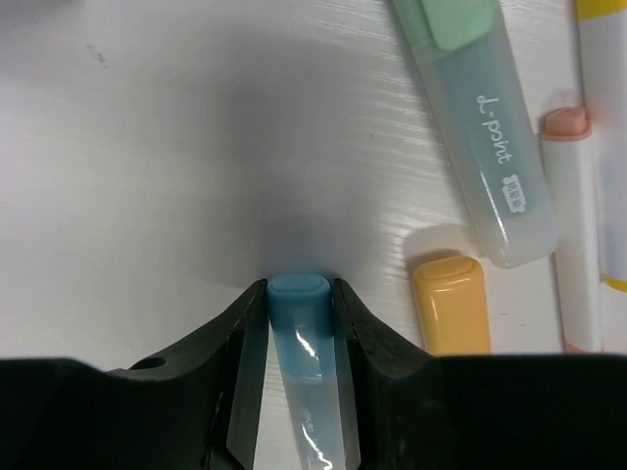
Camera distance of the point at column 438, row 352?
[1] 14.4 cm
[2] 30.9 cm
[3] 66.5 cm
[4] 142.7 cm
1
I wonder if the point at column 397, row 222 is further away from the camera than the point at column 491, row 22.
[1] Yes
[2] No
1
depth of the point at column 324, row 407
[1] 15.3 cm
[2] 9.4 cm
1
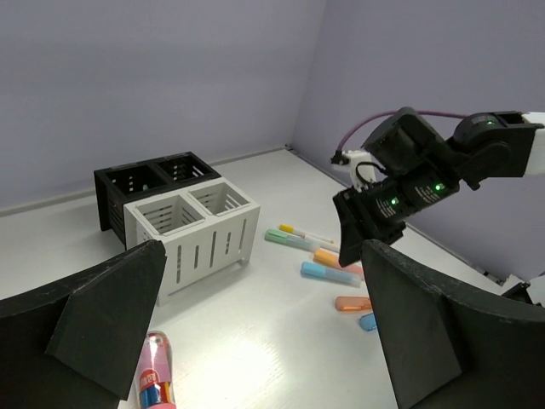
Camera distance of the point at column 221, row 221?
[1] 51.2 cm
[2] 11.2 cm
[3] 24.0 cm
1
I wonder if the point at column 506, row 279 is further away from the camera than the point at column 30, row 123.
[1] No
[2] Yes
2
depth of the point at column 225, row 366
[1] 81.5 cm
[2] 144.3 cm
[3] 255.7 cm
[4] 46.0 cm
4
